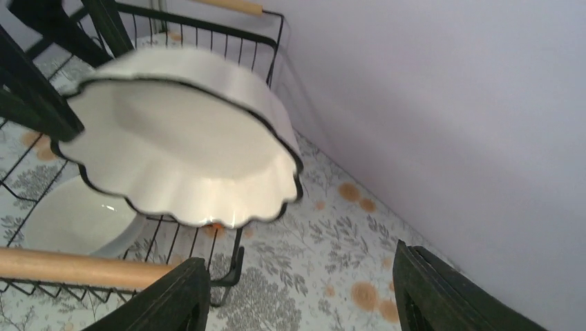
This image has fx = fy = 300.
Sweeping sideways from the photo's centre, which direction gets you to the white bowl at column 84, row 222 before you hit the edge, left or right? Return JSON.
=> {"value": "left"}
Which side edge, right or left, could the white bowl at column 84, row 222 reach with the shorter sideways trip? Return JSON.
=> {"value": "left"}
